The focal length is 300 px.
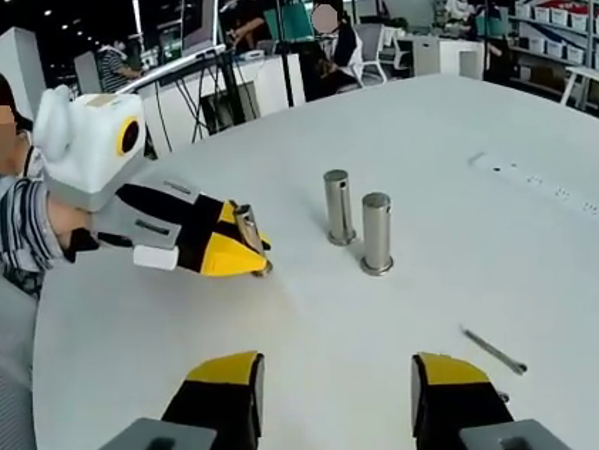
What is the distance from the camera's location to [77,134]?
0.140 metres

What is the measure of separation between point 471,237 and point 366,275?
10.8 centimetres

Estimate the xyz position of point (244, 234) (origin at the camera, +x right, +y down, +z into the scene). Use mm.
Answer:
(-39, 7, 212)

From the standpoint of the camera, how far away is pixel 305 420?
0.488ft

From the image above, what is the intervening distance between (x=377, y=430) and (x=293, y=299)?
0.382 feet

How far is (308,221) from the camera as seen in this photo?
0.303 metres

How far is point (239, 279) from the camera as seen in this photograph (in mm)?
252

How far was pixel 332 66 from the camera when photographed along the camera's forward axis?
7.539ft

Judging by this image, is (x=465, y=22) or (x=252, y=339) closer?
(x=252, y=339)

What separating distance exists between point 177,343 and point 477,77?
4145 mm

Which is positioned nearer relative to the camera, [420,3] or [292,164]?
[292,164]

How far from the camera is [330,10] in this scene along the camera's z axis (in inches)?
71.30

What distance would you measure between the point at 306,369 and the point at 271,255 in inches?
4.61

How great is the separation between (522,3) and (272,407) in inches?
230.02

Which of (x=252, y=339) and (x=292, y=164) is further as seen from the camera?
(x=292, y=164)

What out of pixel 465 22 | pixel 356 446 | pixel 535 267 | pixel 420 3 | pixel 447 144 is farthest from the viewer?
pixel 420 3

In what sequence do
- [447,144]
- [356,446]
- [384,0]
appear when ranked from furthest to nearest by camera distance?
1. [384,0]
2. [447,144]
3. [356,446]

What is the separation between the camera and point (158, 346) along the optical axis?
0.204 m

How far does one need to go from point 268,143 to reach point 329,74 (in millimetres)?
2165

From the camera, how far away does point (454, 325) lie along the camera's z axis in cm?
18.0

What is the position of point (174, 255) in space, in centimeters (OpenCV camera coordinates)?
(-8.3, 2.0, 18.7)

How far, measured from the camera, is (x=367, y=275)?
0.232 meters

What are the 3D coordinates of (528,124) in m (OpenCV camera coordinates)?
(0.453, -0.203, 0.451)
